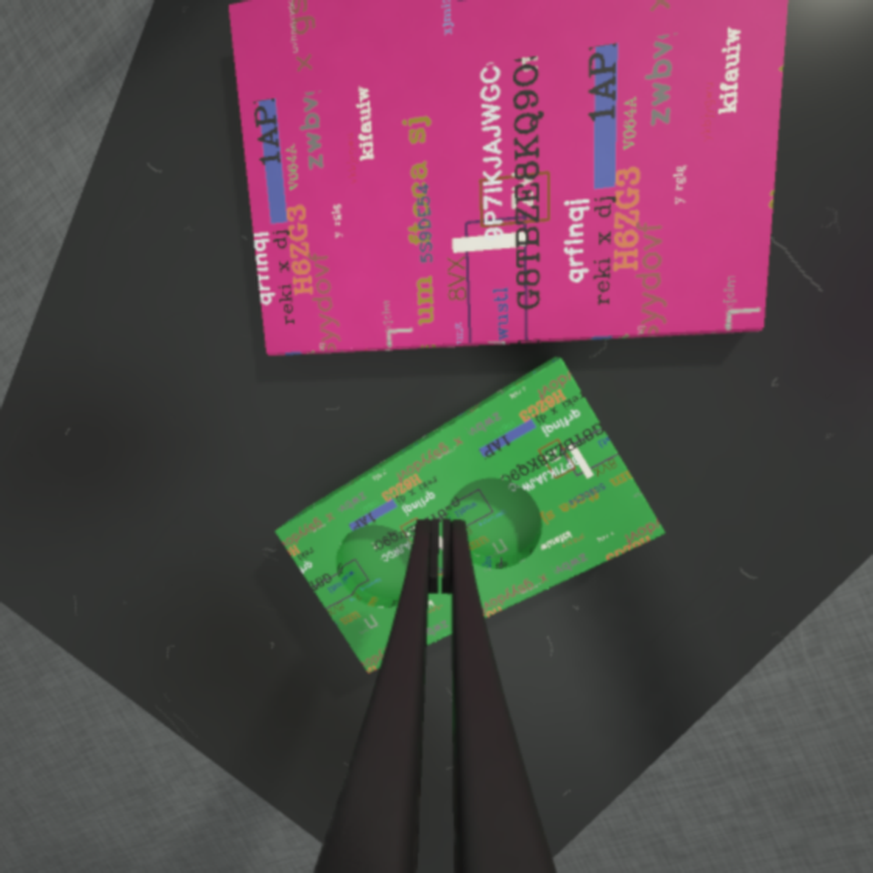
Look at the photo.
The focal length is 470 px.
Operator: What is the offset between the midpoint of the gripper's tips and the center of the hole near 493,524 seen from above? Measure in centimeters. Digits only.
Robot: 2.0
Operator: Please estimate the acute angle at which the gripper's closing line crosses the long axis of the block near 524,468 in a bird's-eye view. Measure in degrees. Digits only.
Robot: 33
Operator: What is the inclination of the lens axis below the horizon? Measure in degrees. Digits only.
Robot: 75
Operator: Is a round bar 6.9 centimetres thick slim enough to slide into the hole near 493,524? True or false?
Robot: false
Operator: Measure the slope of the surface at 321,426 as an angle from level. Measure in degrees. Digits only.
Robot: 0
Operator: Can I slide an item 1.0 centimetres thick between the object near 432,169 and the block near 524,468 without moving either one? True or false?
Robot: false
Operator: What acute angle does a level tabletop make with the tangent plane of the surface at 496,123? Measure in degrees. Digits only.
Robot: 0
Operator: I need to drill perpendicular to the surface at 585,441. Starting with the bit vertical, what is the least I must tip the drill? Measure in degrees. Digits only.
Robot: 0
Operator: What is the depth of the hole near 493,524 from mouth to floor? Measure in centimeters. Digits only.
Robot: 1.0
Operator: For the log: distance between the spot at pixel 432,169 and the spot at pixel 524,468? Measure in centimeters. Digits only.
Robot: 11.6
